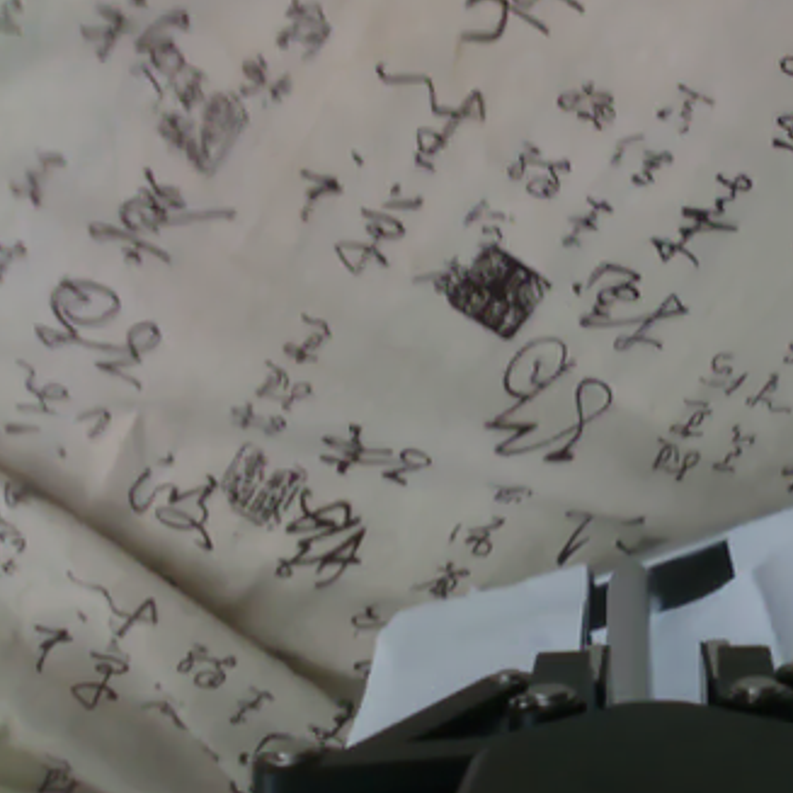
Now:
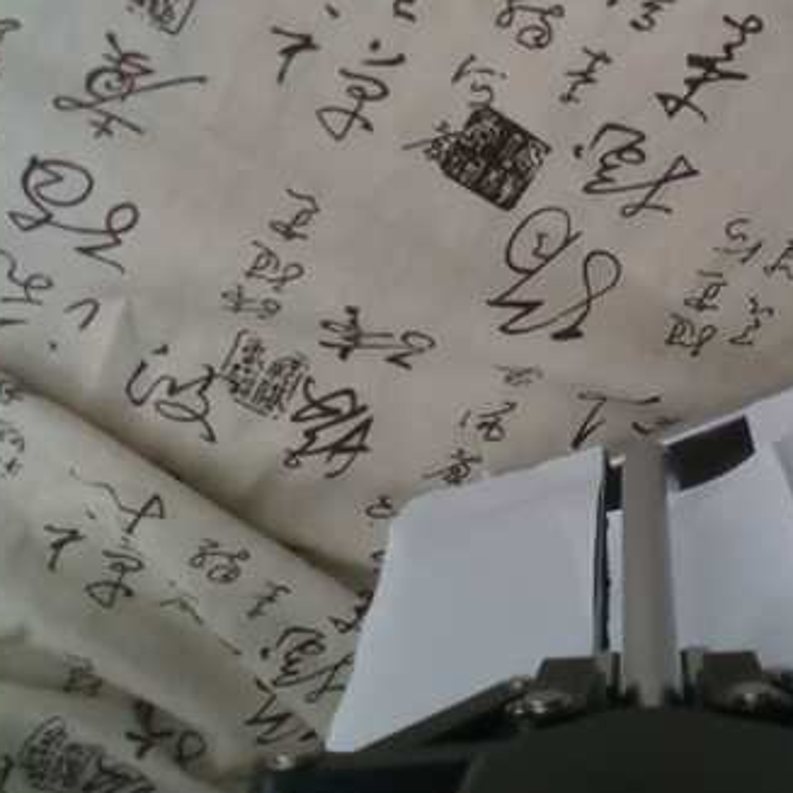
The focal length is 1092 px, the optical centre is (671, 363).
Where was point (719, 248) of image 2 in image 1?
[705, 380]
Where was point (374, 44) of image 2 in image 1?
[395, 188]
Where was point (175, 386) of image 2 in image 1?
[177, 494]
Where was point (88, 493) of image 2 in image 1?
[82, 595]
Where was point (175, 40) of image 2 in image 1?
[209, 178]
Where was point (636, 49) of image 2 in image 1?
[635, 200]
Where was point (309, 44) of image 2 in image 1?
[333, 187]
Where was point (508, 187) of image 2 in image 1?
[509, 319]
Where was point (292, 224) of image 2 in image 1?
[304, 346]
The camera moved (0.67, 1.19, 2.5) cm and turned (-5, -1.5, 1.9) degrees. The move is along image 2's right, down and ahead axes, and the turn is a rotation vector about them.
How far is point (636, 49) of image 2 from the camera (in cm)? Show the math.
Match in image 1: (635, 200)
Lens distortion: small
With the camera's turn undone = (635, 200) rotated by (5, 1.5, -1.9) degrees = (656, 102)
Disparity in y = 102 - 49 = 53 px
Pixels from centre = 102 - 363 = -261 px
Depth = (focal length * move down - pixels from centre * move ahead) / disparity = (1092 * 1.19 - (-261) * 2.5) / 53 = (1299.48 - (-652.5)) / 53 = 1951.98 / 53 = 36.8 cm
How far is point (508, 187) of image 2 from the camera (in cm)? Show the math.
Match in image 1: (509, 319)
Lens distortion: small
With the camera's turn undone = (509, 319) rotated by (5, 1.5, -1.9) degrees = (534, 228)
Disparity in y = 228 - 187 = 41 px
Pixels from centre = 228 - 363 = -135 px
Depth = (focal length * move down - pixels from centre * move ahead) / disparity = (1092 * 1.19 - (-135) * 2.5) / 41 = (1299.48 - (-337.5)) / 41 = 1636.98 / 41 = 39.9 cm
